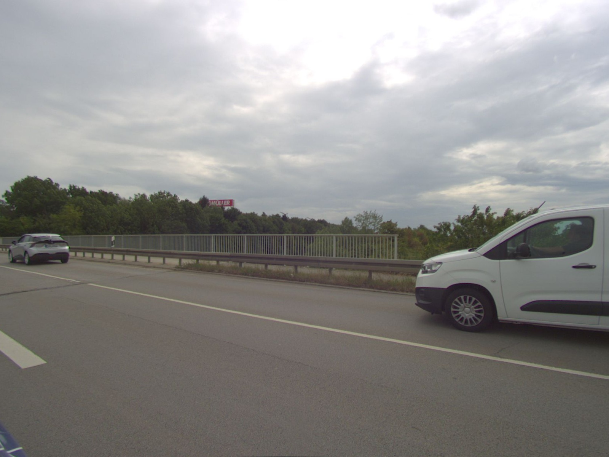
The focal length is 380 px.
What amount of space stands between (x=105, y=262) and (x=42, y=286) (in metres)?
8.21

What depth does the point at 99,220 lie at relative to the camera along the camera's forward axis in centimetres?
6172

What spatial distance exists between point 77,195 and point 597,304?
82062 millimetres

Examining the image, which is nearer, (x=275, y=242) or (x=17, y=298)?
(x=17, y=298)

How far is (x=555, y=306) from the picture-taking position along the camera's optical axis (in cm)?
513

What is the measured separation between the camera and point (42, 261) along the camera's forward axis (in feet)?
55.6

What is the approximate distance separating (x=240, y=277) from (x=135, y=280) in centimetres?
329

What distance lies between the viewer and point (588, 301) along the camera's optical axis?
494cm

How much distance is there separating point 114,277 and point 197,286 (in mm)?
4142

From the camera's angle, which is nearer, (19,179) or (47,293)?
(47,293)

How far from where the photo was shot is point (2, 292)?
30.4 ft

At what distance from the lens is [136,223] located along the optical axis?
69199 millimetres

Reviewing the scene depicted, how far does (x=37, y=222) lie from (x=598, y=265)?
7528 cm

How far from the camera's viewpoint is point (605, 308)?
15.9 ft

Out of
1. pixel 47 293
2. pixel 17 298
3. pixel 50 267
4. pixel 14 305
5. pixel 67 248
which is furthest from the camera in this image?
pixel 67 248

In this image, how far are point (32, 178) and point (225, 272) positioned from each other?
74330 millimetres

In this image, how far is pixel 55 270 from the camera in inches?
583

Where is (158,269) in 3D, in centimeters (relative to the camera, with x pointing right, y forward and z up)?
(-587, 1494, -159)

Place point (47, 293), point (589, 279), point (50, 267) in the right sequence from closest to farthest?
1. point (589, 279)
2. point (47, 293)
3. point (50, 267)

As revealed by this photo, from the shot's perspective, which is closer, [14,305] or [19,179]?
[14,305]

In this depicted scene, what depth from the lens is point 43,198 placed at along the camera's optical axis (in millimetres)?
67724

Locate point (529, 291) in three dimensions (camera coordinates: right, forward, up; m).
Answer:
(3.18, 5.55, -0.87)

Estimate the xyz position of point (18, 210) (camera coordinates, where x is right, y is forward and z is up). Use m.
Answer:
(-51.54, 66.01, 3.10)
